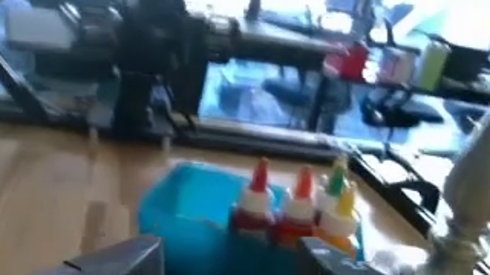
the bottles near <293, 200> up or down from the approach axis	down
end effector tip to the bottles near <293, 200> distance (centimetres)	27.9
